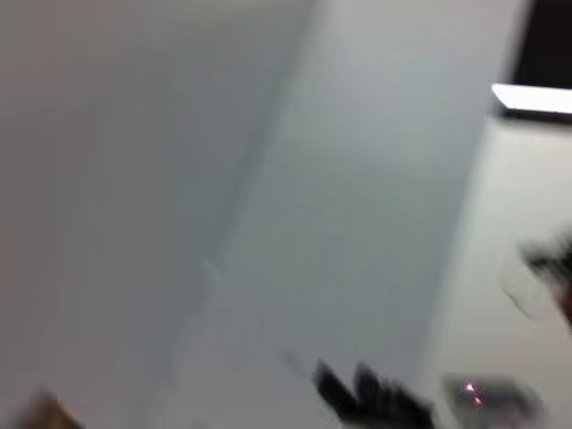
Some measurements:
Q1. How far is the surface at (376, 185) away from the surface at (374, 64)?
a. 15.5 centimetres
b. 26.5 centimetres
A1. b

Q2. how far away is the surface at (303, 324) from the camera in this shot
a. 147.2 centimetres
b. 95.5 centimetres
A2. b

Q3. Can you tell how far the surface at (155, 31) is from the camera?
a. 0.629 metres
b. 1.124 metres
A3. a

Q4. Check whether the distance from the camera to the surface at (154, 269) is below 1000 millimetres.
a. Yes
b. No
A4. a

